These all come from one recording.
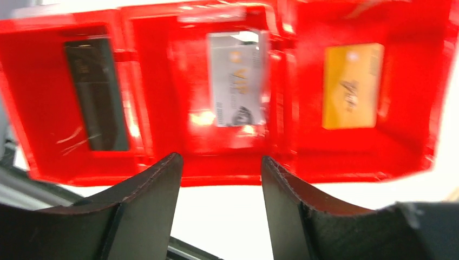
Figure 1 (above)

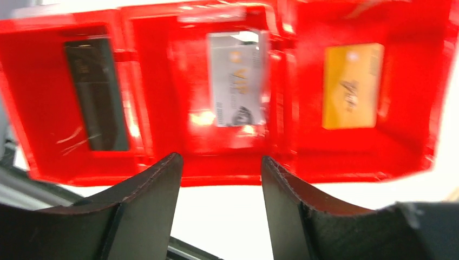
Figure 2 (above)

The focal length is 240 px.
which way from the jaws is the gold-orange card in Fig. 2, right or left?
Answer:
right
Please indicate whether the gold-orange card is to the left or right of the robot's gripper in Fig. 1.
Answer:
right
